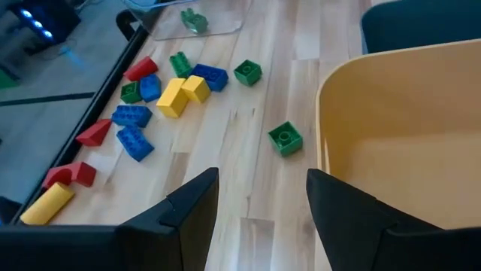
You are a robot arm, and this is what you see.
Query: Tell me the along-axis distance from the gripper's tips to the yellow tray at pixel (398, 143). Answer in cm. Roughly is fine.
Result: 15 centimeters along the approach axis.
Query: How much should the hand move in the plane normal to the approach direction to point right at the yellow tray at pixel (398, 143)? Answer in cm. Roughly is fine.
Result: Shift 16 centimeters right and 4 centimeters down.
